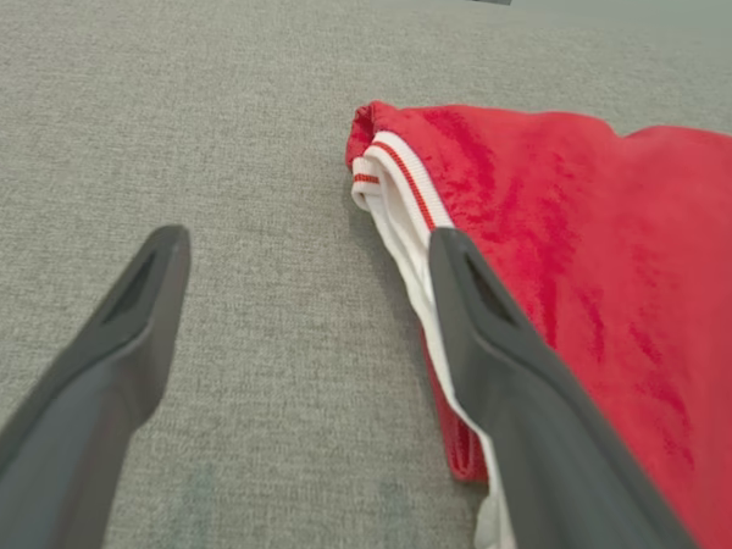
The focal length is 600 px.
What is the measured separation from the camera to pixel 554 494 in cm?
7.1

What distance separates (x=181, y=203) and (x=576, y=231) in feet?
0.424

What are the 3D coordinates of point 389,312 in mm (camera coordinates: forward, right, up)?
(193, 8, -12)

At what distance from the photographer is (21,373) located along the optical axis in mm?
155

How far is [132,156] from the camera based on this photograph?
8.52 inches

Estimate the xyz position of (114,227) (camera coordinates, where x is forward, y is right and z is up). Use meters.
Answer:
(0.193, -0.084, 0.016)

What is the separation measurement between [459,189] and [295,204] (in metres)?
0.061

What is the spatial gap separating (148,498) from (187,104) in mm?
163

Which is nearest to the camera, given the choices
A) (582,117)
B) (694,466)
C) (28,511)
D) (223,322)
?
(28,511)

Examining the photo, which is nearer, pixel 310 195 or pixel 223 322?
pixel 223 322

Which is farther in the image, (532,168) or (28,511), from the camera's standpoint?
(532,168)

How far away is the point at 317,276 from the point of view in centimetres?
19.6

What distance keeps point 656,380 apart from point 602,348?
0.015 m

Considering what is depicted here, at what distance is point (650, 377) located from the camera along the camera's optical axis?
164 millimetres

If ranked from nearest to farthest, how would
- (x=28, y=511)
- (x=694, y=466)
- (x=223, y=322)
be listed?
1. (x=28, y=511)
2. (x=694, y=466)
3. (x=223, y=322)

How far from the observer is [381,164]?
187 millimetres

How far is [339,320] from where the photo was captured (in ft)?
0.614

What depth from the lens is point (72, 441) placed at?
2.60 inches

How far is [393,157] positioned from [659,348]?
0.293ft

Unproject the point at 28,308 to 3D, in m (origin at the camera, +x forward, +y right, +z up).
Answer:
(0.167, -0.099, -0.010)

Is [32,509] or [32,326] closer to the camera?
[32,509]

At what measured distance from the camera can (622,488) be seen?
6.8cm

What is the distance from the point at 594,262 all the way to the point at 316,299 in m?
0.082
